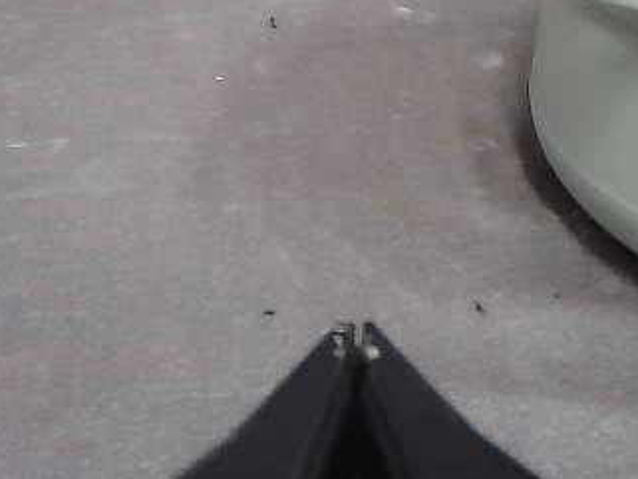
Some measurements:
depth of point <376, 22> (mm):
506
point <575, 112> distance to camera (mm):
313
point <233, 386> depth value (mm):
287
